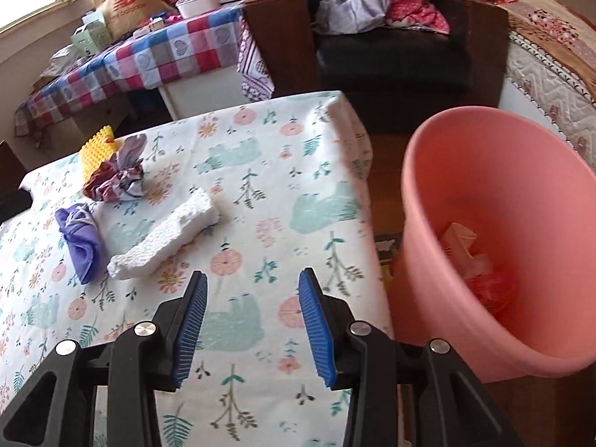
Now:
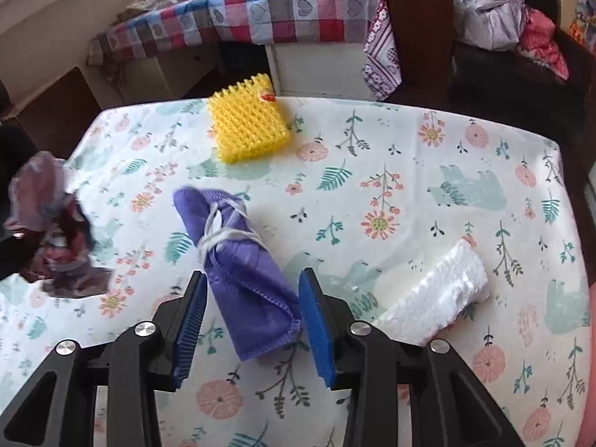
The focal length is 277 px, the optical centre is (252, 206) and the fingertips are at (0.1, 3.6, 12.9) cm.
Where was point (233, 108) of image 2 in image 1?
[91, 153]
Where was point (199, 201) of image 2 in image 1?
[65, 210]
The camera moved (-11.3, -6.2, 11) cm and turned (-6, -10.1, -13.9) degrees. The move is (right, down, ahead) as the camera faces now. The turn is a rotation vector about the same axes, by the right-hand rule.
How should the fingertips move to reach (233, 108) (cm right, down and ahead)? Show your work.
Match in image 1: (91, 153)
Lens distortion: too large to triangulate
Estimated depth ≈ 22.4 cm
Right of the camera ≈ -1.6 cm
Down from the camera ≈ -8.3 cm
From the fingertips = (right, down, depth) - fingertips = (-1.6, -8.3, 22.4) - (0.1, 3.6, 12.9) = (-1.7, -11.9, 9.5) cm
Would the fingertips close on that exact spot? no
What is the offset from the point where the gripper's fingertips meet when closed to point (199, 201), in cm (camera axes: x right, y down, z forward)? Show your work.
Match in image 1: (65, 210)
Lens distortion: too large to triangulate
Estimated depth ≈ 16.1 cm
Right of the camera = (x - centre x) * depth / focal length = (199 - 252) * 16.1 / 277 = -3.1 cm
Down from the camera = (y - centre y) * depth / focal length = (201 - 206) * 16.1 / 277 = -0.3 cm
From the fingertips = (right, down, depth) - fingertips = (-3.1, -0.3, 16.1) - (0.1, 3.6, 12.9) = (-3.2, -3.9, 3.2) cm
Would the fingertips close on that exact spot? no
